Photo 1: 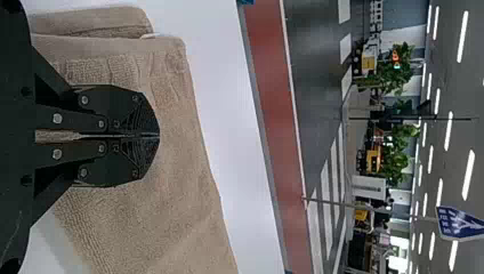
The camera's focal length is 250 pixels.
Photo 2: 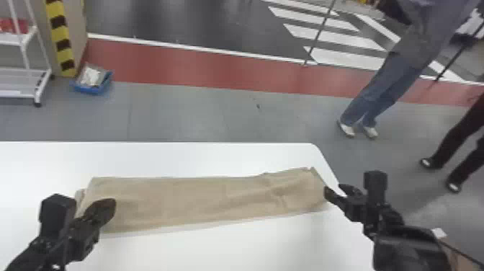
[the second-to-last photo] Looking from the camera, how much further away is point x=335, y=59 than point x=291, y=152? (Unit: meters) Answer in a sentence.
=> Relative to the camera, point x=335, y=59 is deeper than point x=291, y=152 by 2.49 metres.
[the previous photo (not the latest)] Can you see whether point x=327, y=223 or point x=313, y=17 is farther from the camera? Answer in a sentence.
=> Depth comparison of point x=327, y=223 and point x=313, y=17: the farther is point x=327, y=223.
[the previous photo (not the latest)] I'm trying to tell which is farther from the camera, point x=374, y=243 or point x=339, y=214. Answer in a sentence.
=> Of point x=374, y=243 and point x=339, y=214, the camera is farther from point x=374, y=243.
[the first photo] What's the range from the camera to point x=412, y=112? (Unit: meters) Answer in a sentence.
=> The camera's distance to point x=412, y=112 comes out to 5.66 metres.
